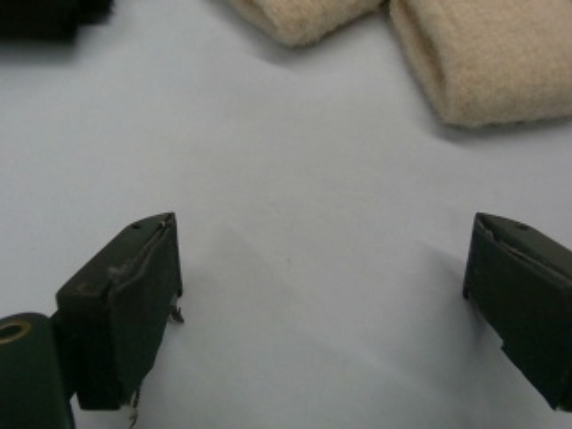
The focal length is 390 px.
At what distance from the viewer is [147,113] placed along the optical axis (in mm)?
137

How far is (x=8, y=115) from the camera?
0.138 metres

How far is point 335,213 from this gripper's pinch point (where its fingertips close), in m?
0.011

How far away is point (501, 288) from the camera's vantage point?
78mm

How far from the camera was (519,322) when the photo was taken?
0.238ft

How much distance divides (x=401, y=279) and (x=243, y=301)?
0.045 m

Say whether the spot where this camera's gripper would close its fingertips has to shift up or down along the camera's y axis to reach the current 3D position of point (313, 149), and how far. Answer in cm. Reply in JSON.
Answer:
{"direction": "up", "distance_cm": 2.8}

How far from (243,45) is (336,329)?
114mm

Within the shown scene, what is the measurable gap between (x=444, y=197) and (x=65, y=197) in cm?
11.9

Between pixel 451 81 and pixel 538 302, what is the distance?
0.078 m

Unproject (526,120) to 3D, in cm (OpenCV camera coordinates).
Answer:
(8.1, -3.1, 12.8)

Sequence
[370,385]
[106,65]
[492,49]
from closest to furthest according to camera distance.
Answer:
[370,385]
[492,49]
[106,65]

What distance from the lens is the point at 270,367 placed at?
99mm

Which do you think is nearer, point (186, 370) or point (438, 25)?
point (186, 370)

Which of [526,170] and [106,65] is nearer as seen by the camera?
[526,170]

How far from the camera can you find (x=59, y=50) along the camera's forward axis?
6.01 inches

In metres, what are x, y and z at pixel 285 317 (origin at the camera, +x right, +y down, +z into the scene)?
(0.000, 0.028, 0.105)

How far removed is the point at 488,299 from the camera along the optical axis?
0.082m

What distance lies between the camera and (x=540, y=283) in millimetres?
67

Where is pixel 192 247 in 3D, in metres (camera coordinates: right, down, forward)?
(-0.027, 0.010, 0.114)

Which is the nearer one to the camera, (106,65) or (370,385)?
(370,385)

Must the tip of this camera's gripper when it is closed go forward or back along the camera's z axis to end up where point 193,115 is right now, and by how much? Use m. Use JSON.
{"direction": "forward", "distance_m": 0.024}

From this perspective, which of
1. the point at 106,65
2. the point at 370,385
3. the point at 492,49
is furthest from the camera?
the point at 106,65

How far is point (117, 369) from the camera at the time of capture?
0.063 metres

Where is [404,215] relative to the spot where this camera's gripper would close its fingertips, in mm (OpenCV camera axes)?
(26, -6, 7)

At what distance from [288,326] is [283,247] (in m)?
0.023

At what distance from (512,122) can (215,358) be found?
0.126m
